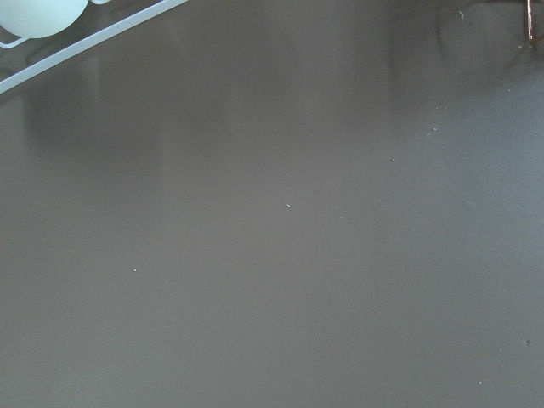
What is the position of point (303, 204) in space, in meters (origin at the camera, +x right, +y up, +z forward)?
(0.028, 0.002, 0.354)

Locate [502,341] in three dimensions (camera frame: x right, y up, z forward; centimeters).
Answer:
(20.9, -12.3, 35.8)

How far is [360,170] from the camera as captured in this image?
0.354 metres

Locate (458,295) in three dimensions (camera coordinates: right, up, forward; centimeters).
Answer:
(16.8, -8.0, 35.7)

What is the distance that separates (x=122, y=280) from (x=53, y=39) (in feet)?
0.726

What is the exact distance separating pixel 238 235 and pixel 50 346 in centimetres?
19.4

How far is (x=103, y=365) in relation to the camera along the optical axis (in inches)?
13.85

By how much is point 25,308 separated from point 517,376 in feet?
1.466

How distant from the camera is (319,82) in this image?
353 millimetres

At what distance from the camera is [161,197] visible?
351 millimetres

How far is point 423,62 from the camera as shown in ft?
1.161

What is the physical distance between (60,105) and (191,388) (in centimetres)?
27.6

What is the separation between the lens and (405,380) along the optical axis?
1.171ft

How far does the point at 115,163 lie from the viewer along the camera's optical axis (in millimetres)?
350

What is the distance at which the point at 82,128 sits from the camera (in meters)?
0.349

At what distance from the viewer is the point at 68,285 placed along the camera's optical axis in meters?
0.351

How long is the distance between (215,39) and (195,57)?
2.3 centimetres

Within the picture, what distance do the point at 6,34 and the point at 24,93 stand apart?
0.167ft
